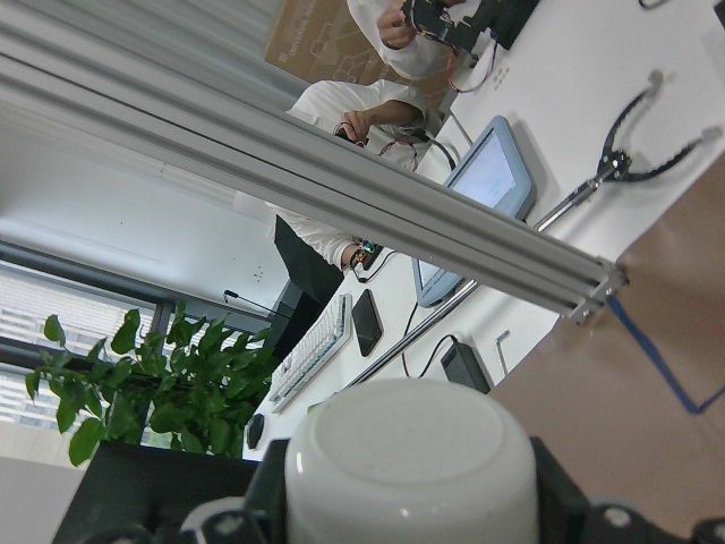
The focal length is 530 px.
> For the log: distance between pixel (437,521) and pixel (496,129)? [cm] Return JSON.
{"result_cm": 85.9}
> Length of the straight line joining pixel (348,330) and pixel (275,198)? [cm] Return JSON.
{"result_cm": 85.0}
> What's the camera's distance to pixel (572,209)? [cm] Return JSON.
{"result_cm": 68.3}
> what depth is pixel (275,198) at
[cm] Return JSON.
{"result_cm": 40.0}
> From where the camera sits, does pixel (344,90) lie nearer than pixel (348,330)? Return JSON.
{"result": false}
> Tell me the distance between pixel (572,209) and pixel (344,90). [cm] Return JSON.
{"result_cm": 100.7}
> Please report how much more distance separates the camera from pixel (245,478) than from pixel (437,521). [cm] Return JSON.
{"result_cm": 85.9}
